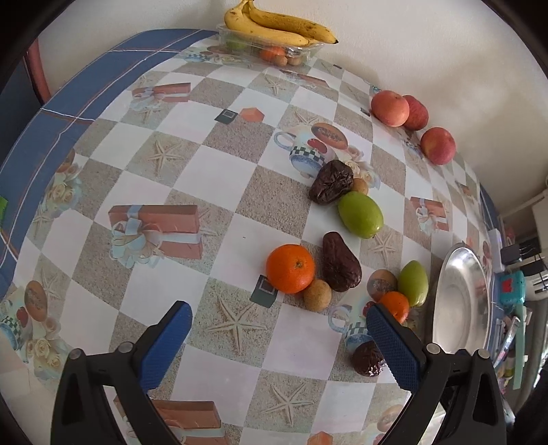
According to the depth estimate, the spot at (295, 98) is 26 centimetres from the camera.
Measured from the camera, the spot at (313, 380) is 16 centimetres away.
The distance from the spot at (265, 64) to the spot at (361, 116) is 19 centimetres.
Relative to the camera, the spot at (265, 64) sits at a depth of 28 centimetres.
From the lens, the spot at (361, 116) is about 29 centimetres away.
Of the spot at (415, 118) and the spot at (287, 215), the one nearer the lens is the spot at (287, 215).
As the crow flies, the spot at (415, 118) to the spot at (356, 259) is 36 centimetres.
